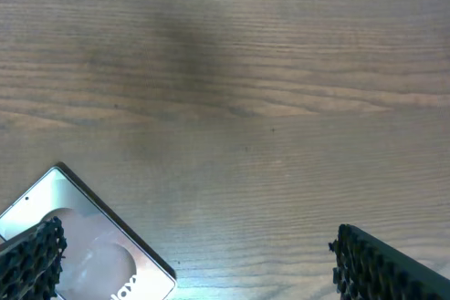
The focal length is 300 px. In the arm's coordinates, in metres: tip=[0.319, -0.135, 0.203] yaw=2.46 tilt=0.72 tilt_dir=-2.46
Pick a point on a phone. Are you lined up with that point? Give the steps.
Phone: pixel (115, 269)
Where the gripper would land if lowered vertically: (168, 220)
Gap right in the picture ≈ -0.047 m
Gap up in the picture ≈ -0.043 m
Picture right, in the arm's axes = (cos(yaw), sin(yaw)) = (cos(2.46), sin(2.46)) = (-0.777, 0.630)
Picture up, in the arm's axes = (-sin(yaw), cos(yaw)) = (-0.630, -0.777)
Move = gap right × picture right + gap up × picture up = -0.047 × (-0.777, 0.630) + (-0.043) × (-0.630, -0.777) = (0.064, 0.004) m
New position = tip + move = (0.319, -0.135) + (0.064, 0.004) = (0.383, -0.131) m
Length of the move = √(0.064² + 0.004²) = 0.064 m
Lined up (within 0.02 m)? 0.064 ≥ 0.02, so no
